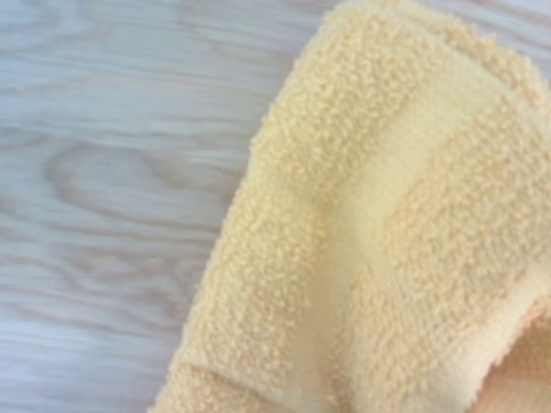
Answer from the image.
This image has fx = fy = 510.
lens-to-counter at (103, 172) distance: 146 millimeters
depth reading for the point at (76, 292): 146 millimeters
dist the counter at (103, 172) to the point at (116, 184): 5 millimeters
the point at (116, 184) distance from viewpoint: 146 millimeters
